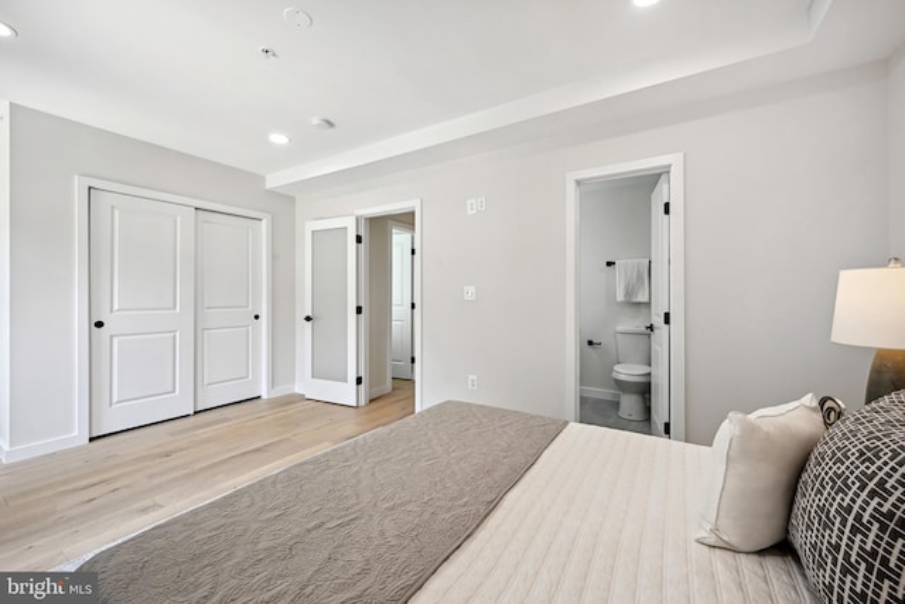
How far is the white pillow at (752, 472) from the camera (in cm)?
85.0
